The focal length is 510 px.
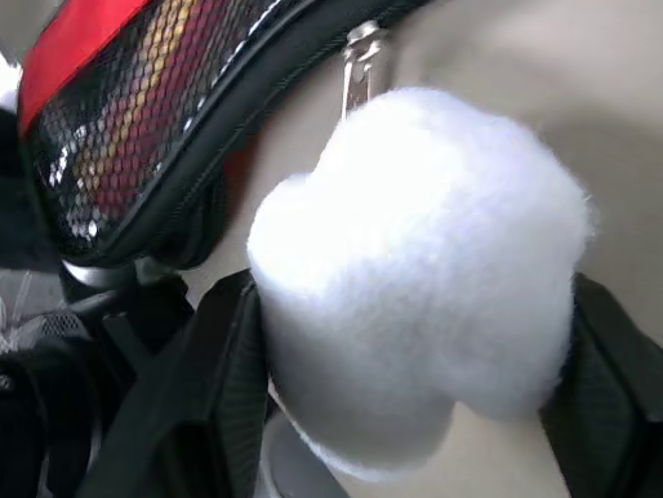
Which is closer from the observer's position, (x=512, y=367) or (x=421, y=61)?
(x=512, y=367)

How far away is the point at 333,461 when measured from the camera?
0.09 m

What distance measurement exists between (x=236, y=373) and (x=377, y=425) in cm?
2.4

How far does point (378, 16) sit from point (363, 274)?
2.89 inches

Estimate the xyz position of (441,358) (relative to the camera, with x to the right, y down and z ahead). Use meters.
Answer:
(0.015, 0.015, 0.071)

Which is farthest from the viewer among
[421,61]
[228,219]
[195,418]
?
[228,219]

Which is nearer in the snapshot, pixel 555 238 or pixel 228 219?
pixel 555 238

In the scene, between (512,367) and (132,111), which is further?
(132,111)

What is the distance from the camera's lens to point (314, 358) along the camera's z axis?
0.07 m

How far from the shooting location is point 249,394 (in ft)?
0.24

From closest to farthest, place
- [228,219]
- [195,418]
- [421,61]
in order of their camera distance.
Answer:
[195,418] → [421,61] → [228,219]

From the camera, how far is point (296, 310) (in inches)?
2.94

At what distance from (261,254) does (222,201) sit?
0.09 metres

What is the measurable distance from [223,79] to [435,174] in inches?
3.22

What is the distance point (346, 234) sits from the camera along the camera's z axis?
0.07 meters

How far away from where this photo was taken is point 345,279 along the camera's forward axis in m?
0.07

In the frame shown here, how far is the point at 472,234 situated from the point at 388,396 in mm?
27

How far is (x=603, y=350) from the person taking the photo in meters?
0.06

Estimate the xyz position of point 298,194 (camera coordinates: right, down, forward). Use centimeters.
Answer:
(-0.5, -0.8, 7.8)

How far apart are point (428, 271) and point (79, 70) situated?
151 mm

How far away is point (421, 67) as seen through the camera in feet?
0.39

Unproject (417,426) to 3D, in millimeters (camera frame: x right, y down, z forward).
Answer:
(13, 27, 78)

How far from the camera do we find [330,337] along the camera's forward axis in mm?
73
